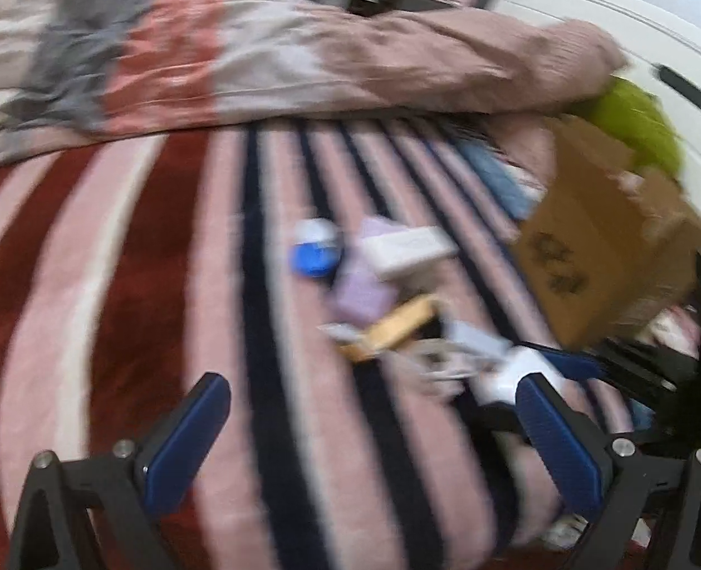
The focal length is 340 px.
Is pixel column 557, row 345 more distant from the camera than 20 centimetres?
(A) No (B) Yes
B
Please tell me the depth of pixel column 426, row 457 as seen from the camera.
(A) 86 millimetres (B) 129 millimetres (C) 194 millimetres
C
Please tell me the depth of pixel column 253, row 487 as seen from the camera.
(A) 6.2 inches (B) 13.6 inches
A
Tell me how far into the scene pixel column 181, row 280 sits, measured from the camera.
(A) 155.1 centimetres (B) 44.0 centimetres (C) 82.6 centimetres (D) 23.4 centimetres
D
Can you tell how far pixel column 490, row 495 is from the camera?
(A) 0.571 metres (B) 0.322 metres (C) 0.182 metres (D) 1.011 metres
C
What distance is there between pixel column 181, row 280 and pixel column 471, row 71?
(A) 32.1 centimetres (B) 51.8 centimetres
B
